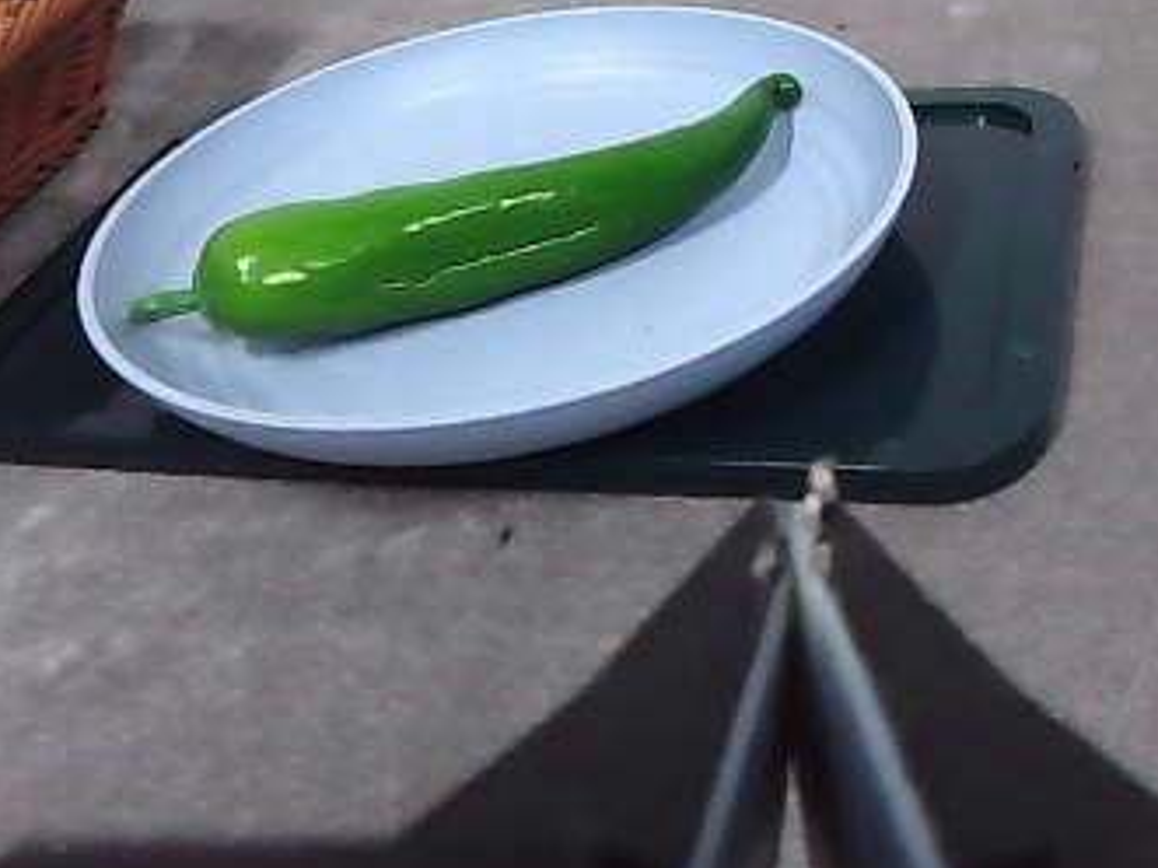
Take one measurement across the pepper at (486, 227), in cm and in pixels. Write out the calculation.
True size ≈ 15.0 cm
Edges: (136, 320), (749, 158)
Apparent size = √((749 - 136)² + (320 - 158)²) = 634 px
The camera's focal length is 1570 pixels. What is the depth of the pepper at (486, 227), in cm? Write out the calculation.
Depth = focal length · true size / apparent size = 1570 · 15.0 / 634 = 37.1 cm
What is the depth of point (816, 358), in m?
0.347
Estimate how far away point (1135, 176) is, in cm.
40.4
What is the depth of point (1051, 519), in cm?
30.4
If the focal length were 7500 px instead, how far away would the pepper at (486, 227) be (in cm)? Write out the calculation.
Depth = focal length · true size / apparent size = 7500 · 15.0 / 634 = 177.4 cm
